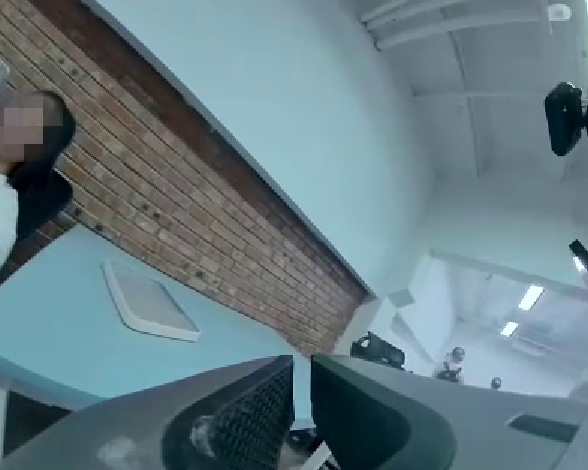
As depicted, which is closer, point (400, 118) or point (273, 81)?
point (273, 81)

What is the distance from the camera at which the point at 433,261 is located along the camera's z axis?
2177 mm

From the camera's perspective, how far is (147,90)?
78.2 cm

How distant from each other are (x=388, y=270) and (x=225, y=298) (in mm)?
1529

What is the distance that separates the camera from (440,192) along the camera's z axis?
2298 mm

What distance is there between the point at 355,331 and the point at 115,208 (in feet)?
6.706

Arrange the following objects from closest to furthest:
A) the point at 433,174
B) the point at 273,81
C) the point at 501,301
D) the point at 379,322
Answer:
the point at 273,81, the point at 379,322, the point at 433,174, the point at 501,301

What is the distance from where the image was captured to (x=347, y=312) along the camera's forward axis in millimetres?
2004

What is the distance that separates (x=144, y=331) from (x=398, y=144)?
203.6 centimetres

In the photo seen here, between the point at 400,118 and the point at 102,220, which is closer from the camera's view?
the point at 102,220

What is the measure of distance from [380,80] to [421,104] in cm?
67.0

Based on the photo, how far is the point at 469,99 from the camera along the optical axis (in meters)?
1.519

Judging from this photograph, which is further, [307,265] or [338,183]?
[307,265]

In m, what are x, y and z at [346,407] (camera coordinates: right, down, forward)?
(0.020, 0.065, 0.071)

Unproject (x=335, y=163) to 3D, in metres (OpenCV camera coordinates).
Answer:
(0.254, -0.436, 1.343)

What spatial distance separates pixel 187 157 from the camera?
95.5cm

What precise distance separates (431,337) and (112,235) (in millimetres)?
5037

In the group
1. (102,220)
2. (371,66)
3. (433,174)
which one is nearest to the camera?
(102,220)

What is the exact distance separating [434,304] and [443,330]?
1.744 m

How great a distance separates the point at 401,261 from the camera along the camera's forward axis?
2109 mm

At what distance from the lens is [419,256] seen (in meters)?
2.036

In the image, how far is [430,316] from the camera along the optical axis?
3.372 m

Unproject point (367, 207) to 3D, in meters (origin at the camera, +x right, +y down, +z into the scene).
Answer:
(0.541, -0.208, 1.626)
